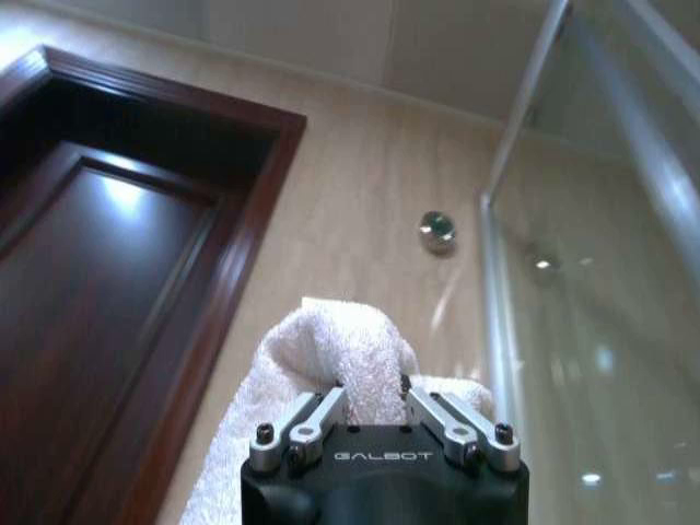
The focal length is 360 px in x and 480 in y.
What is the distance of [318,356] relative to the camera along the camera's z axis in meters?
0.218

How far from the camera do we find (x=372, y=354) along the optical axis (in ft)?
0.677

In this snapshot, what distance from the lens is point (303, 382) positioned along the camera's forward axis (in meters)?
0.221

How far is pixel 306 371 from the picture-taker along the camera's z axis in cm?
22.1

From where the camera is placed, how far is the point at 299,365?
0.729 feet

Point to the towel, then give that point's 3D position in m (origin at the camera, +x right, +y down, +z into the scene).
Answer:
[334, 356], at (-0.012, 0.039, 0.211)

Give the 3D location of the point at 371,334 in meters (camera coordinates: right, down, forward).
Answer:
(0.011, 0.030, 0.214)

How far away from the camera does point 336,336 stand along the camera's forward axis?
214 millimetres

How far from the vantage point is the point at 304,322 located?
0.732 ft

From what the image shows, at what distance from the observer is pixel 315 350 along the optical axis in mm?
220

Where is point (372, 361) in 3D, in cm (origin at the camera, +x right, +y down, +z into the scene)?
(1.1, 4.0, 20.4)
